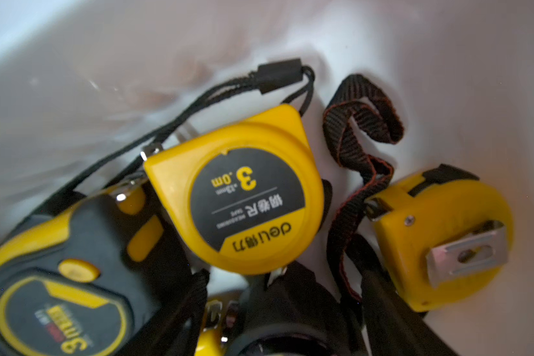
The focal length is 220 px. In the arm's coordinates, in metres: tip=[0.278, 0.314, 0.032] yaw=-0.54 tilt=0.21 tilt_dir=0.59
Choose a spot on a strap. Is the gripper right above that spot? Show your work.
Strap: pixel (346, 146)
Going straight down, the gripper lands at: (285, 285)
Error right in the picture ≈ 0.030 m
Error up in the picture ≈ 0.054 m
Picture right, in the arm's axes = (cos(yaw), sin(yaw)) = (cos(-0.54), sin(-0.54)) = (0.858, -0.514)
Picture up, in the arm's axes = (-sin(yaw), cos(yaw)) = (0.514, 0.858)
Move = error right × picture right + error up × picture up = 0.030 × (0.858, -0.514) + 0.054 × (0.514, 0.858) = (0.053, 0.031) m
Target = tip + move = (0.278, 0.314) + (0.053, 0.031) = (0.331, 0.345) m
Distance to move = √(0.053² + 0.031²) = 0.061 m
Lined up (within 0.02 m)? 0.061 ≥ 0.02, so no
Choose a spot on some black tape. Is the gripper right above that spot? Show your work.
Black tape: pixel (53, 290)
Going straight down, the gripper lands at: (285, 285)
Error right in the picture ≈ -0.080 m
Error up in the picture ≈ 0.015 m (measured parallel to the ground, though from here the point appears below the landing spot)
Picture right, in the arm's axes = (cos(yaw), sin(yaw)) = (cos(-0.54), sin(-0.54)) = (0.858, -0.514)
Picture up, in the arm's axes = (-sin(yaw), cos(yaw)) = (0.514, 0.858)
Move = error right × picture right + error up × picture up = -0.080 × (0.858, -0.514) + 0.015 × (0.514, 0.858) = (-0.061, 0.054) m
Target = tip + move = (0.278, 0.314) + (-0.061, 0.054) = (0.217, 0.368) m
Distance to move = √((-0.061)² + 0.054²) = 0.081 m
Lined up (within 0.02 m)? 0.081 ≥ 0.02, so no
